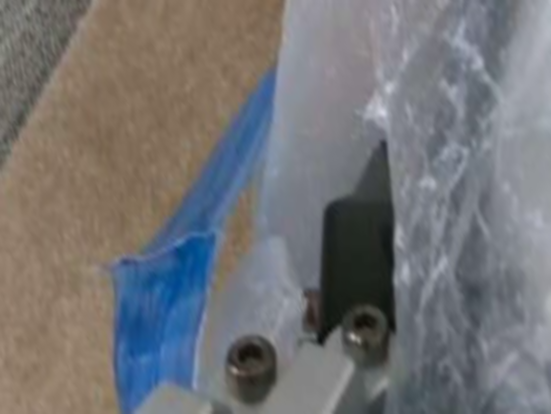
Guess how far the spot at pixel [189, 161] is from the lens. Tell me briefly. Depth: 42.2 cm.
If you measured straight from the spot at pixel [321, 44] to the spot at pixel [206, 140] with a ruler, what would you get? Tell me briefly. Around 27.8 cm, point to point.
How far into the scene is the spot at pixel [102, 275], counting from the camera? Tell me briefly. 41.7 cm from the camera.
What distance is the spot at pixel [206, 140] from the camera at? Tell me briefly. Depth: 42.3 cm.
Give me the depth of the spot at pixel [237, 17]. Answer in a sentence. It's 43.6 cm away.
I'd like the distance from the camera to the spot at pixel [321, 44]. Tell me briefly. Roughly 15.1 cm.
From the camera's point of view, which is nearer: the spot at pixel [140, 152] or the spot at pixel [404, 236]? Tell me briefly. the spot at pixel [404, 236]
